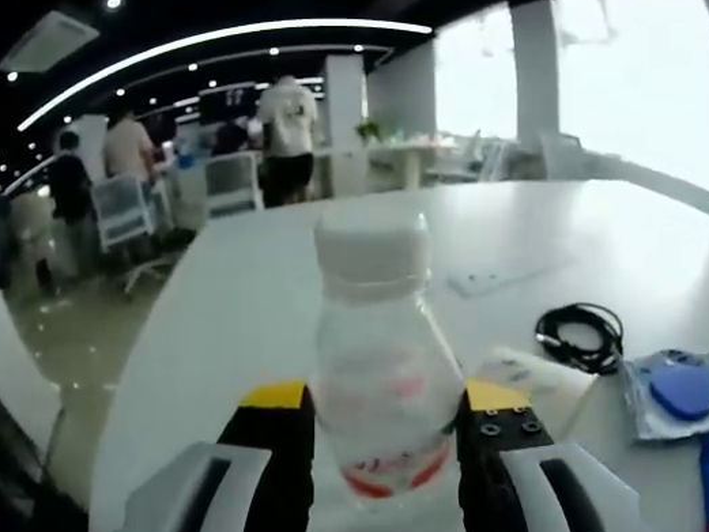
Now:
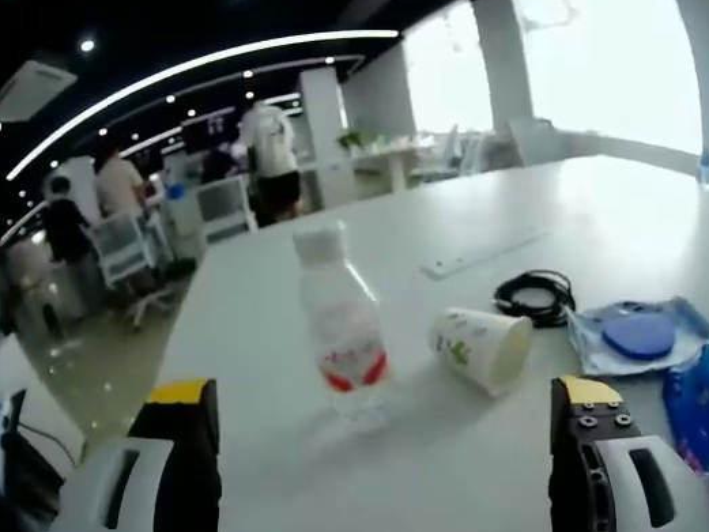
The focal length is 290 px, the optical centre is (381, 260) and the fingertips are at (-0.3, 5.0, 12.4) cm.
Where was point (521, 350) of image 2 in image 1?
[573, 404]
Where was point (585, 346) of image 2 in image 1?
[639, 403]
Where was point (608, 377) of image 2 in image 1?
[660, 441]
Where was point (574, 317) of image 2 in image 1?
[627, 366]
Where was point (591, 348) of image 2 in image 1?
[644, 406]
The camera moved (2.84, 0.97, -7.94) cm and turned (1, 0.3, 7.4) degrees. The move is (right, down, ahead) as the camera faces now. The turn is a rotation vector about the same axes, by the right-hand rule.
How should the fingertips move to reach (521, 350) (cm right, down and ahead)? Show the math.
Same point in image 1: (573, 404)
Lens distortion: too large to triangulate
Estimated depth ≈ 22.8 cm
Right of the camera ≈ 12.6 cm
Down from the camera ≈ 8.1 cm
Offset = (right, down, depth) - fingertips = (12.6, 8.1, 22.8) - (-0.3, 5.0, 12.4) = (12.9, 3.1, 10.4) cm
If I closed now, would that point be between the fingertips? no
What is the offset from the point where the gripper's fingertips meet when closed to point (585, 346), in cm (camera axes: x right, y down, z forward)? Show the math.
Same point in image 1: (639, 403)
Lens distortion: too large to triangulate
Estimated depth ≈ 22.4 cm
Right of the camera ≈ 20.2 cm
Down from the camera ≈ 8.5 cm
Offset = (right, down, depth) - fingertips = (20.2, 8.5, 22.4) - (-0.3, 5.0, 12.4) = (20.5, 3.5, 10.0) cm
If I closed now, would that point be between the fingertips? no
